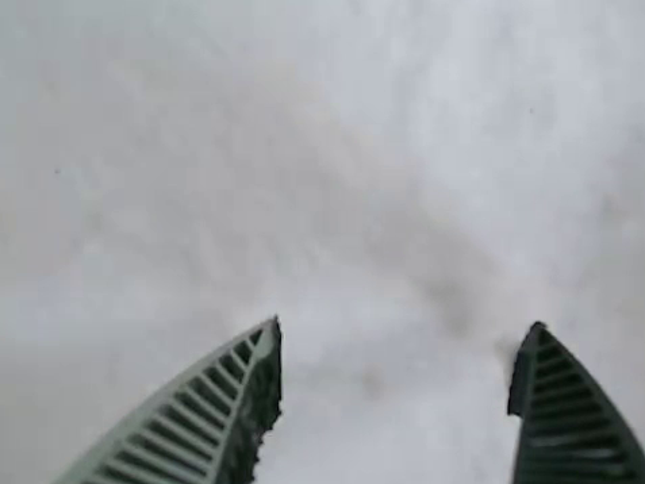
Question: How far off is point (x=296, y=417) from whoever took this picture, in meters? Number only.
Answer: 0.142

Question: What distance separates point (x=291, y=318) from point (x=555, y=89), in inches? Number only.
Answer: 2.9

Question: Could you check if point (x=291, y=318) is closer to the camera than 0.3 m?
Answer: Yes

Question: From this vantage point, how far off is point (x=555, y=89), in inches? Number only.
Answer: 4.8

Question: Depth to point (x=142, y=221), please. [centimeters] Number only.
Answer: 13.2

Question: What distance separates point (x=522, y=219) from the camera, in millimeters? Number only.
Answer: 129

